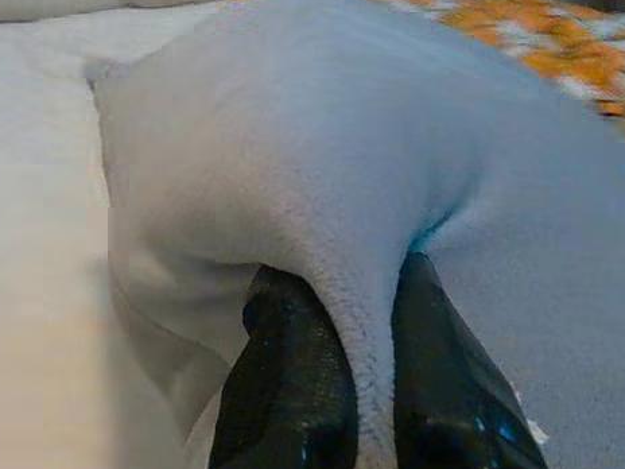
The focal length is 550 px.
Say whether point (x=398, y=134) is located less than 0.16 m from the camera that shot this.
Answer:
Yes.
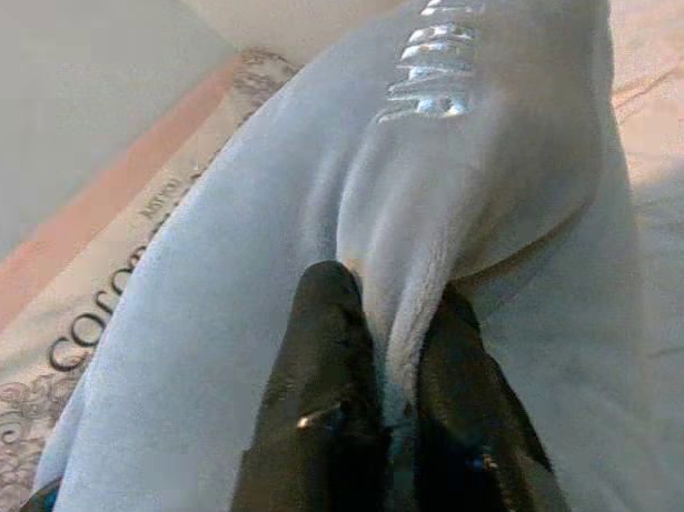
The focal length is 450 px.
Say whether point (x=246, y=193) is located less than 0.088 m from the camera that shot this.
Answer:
No.
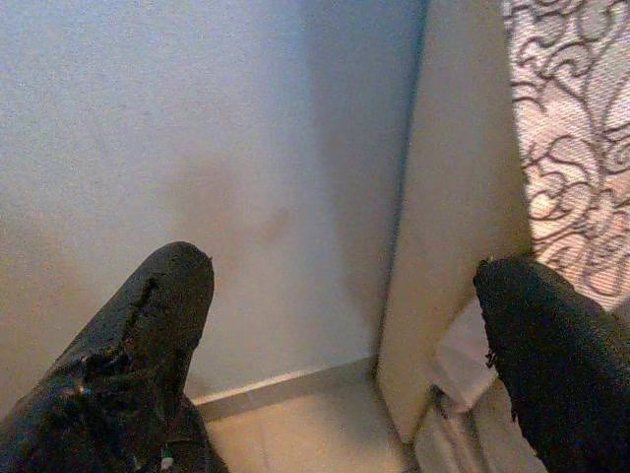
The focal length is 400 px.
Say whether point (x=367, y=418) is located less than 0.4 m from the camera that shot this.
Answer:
No.
